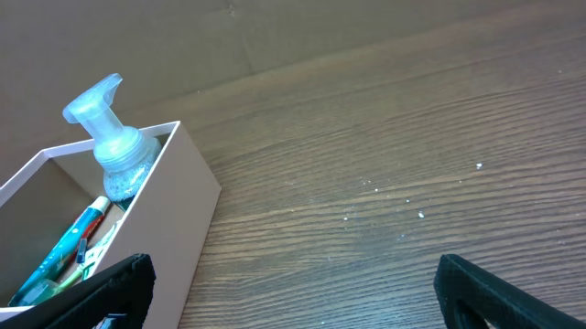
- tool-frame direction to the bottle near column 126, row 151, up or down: down
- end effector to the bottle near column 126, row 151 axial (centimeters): 16.6
